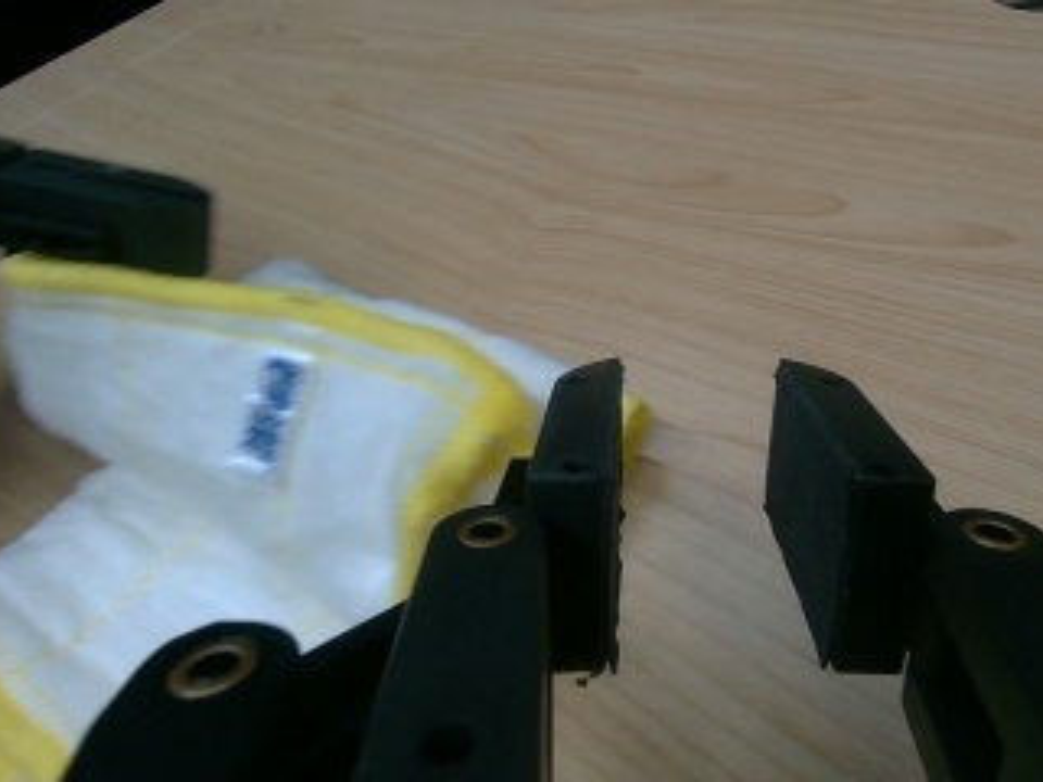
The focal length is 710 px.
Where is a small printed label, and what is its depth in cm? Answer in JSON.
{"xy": [272, 405], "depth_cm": 15.1}
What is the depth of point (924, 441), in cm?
16.6
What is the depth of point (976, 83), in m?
0.256
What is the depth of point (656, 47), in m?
0.319
